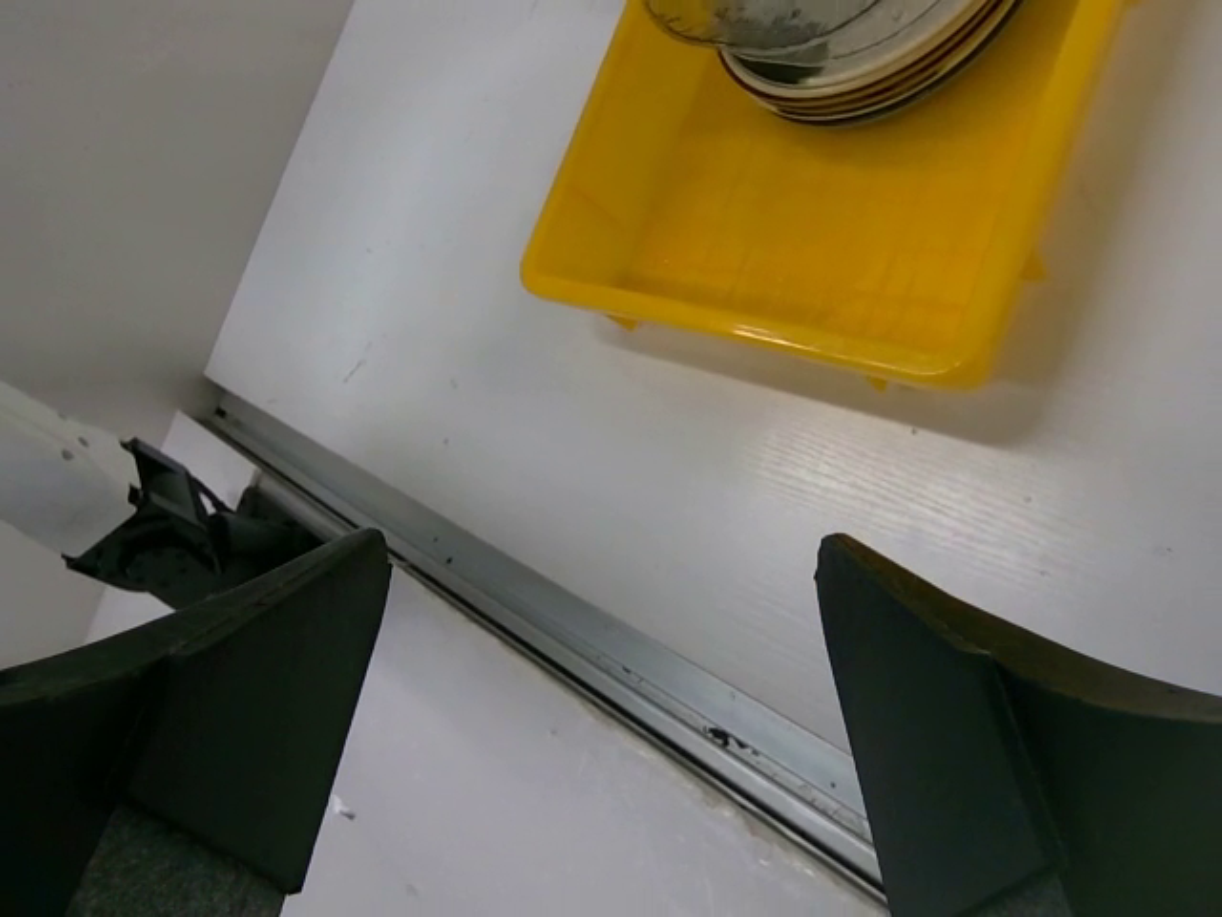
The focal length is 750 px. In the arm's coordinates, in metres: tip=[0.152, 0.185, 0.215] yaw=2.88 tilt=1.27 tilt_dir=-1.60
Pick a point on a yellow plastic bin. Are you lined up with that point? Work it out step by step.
Yellow plastic bin: at (871, 247)
Spot straight below the gripper: (915, 625)
Error right in the image ~ 0.001 m
Error up in the image ~ 0.173 m
Image right, in the arm's axes = (cos(yaw), sin(yaw)) = (cos(2.88), sin(2.88)) = (-0.966, 0.259)
Image up, in the arm's axes = (-sin(yaw), cos(yaw)) = (-0.259, -0.966)
Move = error right * image right + error up * image up = 0.001 * (-0.966, 0.259) + 0.173 * (-0.259, -0.966) = (-0.046, -0.167) m
Goal = tip + move = (0.152, 0.185) + (-0.046, -0.167) = (0.106, 0.018) m
Distance to move = sqrt((-0.046)**2 + (-0.167)**2) = 0.173 m
Lined up (within 0.02 m)? 0.173 >= 0.02, so no
